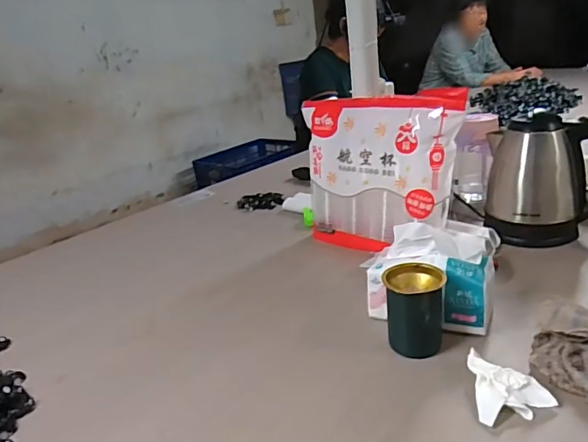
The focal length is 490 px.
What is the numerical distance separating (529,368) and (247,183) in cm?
95.1

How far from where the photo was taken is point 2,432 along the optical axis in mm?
576

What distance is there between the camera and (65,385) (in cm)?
67.3

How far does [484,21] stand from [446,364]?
2448 millimetres

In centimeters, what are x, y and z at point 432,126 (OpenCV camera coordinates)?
(22.4, -15.2, 78.6)

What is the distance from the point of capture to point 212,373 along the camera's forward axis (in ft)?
2.083

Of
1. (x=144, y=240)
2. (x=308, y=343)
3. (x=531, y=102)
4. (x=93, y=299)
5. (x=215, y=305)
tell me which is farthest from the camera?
(x=531, y=102)

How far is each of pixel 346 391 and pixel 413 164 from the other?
0.395 meters

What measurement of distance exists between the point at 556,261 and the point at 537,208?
4.02 inches

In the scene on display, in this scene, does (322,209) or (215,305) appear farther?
(322,209)

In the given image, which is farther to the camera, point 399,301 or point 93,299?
point 93,299

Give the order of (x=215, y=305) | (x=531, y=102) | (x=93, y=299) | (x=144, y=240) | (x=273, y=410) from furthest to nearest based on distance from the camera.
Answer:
(x=531, y=102), (x=144, y=240), (x=93, y=299), (x=215, y=305), (x=273, y=410)

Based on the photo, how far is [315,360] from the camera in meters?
0.646

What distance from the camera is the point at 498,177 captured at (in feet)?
2.889

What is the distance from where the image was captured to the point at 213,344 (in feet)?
2.261

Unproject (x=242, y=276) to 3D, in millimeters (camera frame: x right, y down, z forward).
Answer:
(-94, 101, 887)

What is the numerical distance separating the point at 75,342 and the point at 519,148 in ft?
2.661

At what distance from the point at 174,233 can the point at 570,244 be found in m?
0.836

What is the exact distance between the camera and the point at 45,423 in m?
0.592

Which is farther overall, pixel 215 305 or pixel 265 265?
pixel 265 265

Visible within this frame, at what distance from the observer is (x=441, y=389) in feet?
1.846

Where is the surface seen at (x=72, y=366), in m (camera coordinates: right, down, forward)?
(-0.325, 0.213, 0.712)

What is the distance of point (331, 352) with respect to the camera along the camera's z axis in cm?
65.8
